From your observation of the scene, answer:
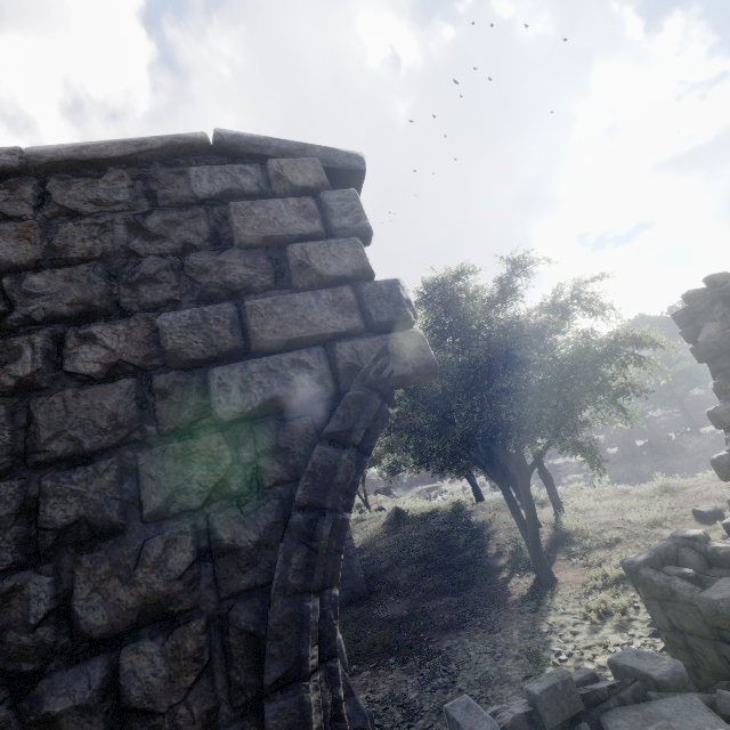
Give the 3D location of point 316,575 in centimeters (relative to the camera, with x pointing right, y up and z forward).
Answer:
(-23, -101, 175)

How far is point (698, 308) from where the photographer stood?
7930 mm

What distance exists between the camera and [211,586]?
1673 millimetres

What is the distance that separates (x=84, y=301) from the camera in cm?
217

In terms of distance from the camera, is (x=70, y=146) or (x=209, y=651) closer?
(x=209, y=651)

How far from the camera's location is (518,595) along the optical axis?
1053cm

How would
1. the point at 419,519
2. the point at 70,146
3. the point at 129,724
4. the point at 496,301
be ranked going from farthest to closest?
1. the point at 419,519
2. the point at 496,301
3. the point at 70,146
4. the point at 129,724

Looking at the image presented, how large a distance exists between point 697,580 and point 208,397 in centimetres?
733

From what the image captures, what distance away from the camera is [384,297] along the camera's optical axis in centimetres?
247

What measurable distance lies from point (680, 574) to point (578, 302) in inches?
292

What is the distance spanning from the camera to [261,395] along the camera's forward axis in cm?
204

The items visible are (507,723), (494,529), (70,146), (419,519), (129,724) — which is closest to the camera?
(129,724)

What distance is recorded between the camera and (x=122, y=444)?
6.14 ft

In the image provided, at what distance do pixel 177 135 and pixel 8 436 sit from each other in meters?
2.40

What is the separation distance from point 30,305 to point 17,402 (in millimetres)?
603

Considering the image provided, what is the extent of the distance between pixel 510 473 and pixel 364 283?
1488cm

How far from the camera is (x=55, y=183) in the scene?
8.25ft

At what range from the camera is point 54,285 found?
219 cm

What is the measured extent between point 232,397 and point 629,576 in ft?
23.0

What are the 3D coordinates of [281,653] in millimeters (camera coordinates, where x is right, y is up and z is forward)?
(-357, -1226, 1554)

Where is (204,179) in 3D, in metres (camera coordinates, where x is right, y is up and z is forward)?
(-1.18, 1.37, 2.70)

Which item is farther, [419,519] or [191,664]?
[419,519]

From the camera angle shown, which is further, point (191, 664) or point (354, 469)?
point (354, 469)
